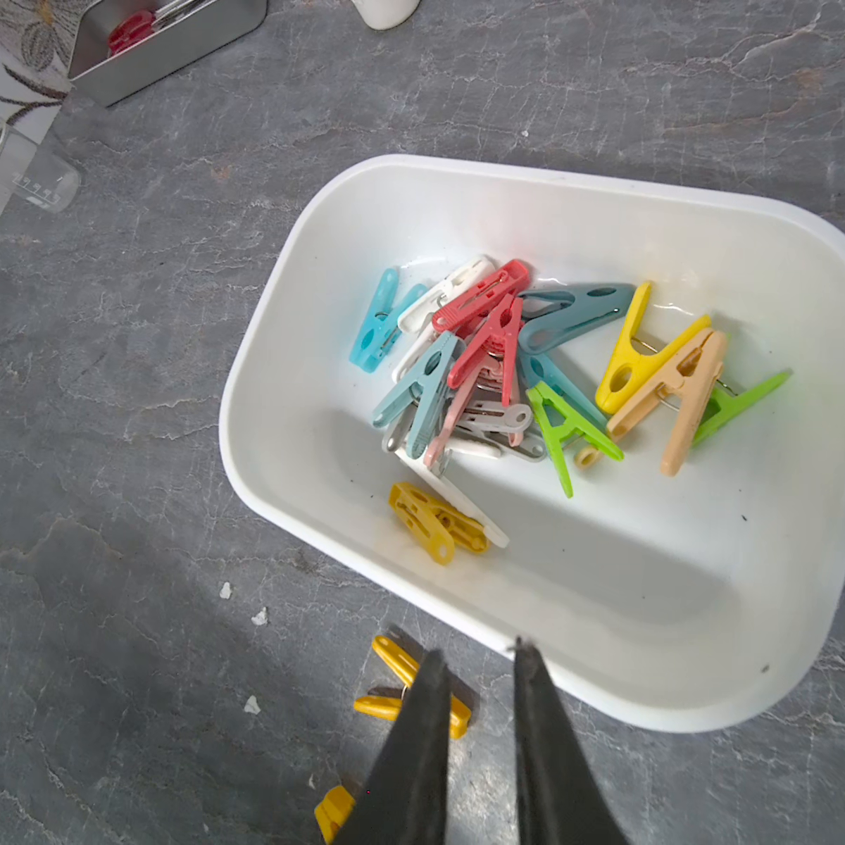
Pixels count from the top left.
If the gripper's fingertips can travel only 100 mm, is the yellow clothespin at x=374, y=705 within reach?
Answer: No.
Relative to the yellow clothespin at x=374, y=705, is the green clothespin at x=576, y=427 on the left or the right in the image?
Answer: Right.
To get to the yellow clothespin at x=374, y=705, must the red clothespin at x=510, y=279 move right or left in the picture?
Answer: Left.
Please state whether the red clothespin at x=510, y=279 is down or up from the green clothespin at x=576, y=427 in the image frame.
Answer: Up.
